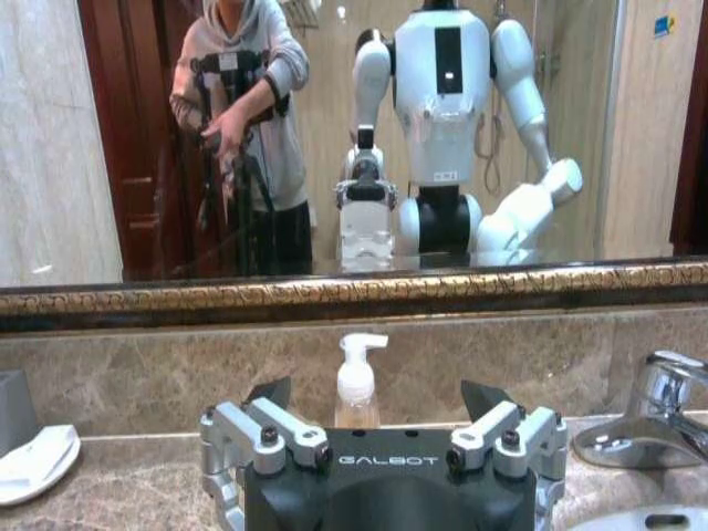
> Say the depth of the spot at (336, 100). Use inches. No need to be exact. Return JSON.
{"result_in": 95}
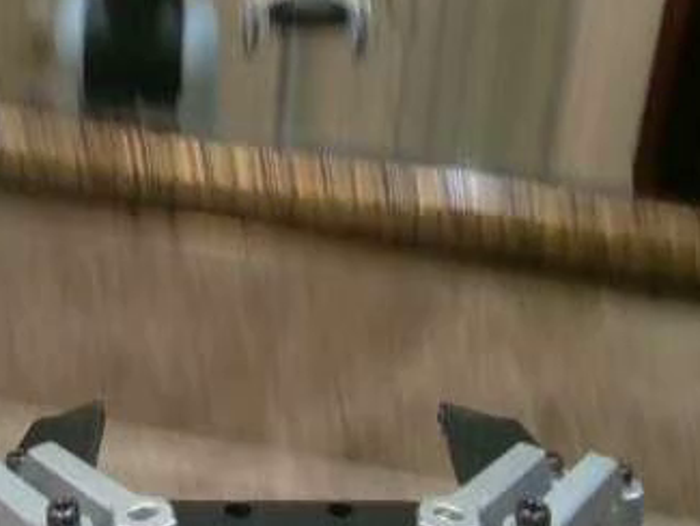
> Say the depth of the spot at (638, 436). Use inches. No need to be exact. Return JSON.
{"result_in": 23}
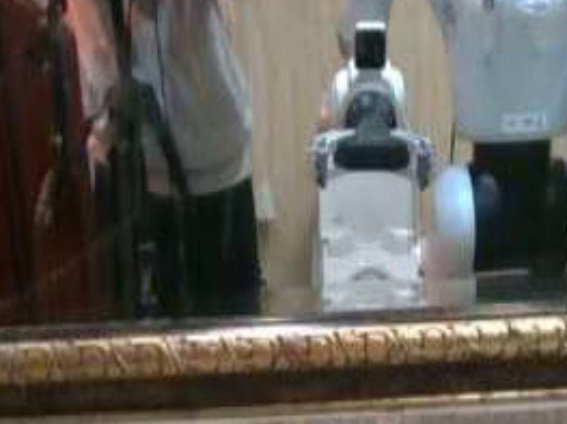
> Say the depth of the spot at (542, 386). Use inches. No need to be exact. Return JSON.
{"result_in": 16}
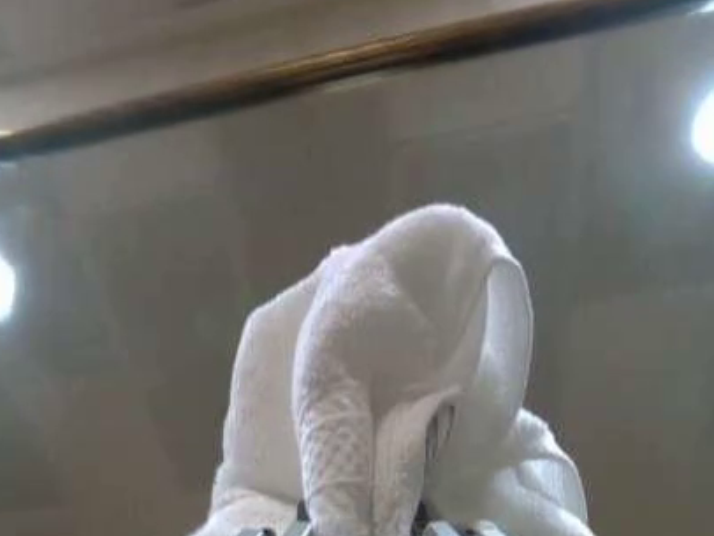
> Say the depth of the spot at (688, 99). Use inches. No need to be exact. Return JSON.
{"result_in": 34}
